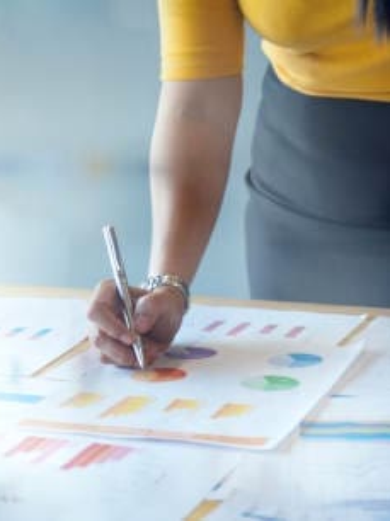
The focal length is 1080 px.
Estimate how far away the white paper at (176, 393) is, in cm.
79.2
